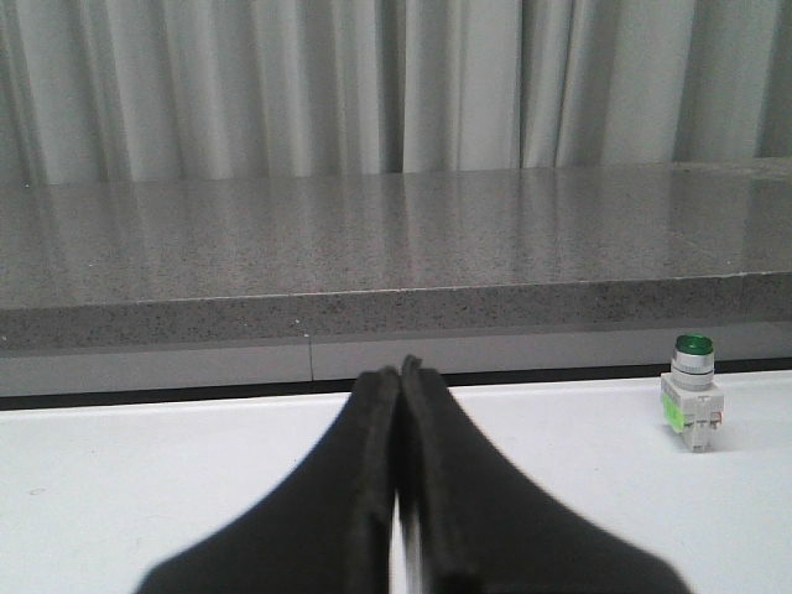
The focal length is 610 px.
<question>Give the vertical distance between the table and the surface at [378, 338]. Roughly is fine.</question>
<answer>~48 millimeters.</answer>
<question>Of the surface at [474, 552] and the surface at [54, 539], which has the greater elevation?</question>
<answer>The surface at [474, 552].</answer>
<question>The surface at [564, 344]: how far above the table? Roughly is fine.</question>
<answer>~33 millimeters.</answer>
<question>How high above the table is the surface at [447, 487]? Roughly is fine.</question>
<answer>~223 millimeters.</answer>
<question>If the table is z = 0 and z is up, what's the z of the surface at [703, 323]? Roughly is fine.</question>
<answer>~51 millimeters.</answer>
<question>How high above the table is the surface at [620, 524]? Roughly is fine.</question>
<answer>~0 millimeters.</answer>
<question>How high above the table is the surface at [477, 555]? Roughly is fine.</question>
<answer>~227 millimeters.</answer>
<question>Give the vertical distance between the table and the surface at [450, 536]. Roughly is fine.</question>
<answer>~225 millimeters.</answer>
